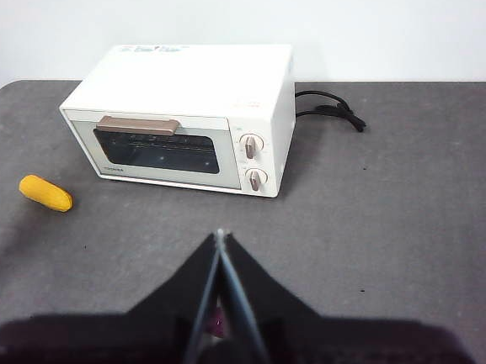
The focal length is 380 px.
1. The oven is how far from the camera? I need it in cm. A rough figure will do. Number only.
58
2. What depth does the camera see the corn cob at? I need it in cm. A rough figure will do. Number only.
73
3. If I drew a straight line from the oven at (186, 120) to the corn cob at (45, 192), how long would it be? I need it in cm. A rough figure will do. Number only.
34
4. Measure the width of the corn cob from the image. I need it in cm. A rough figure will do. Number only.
4
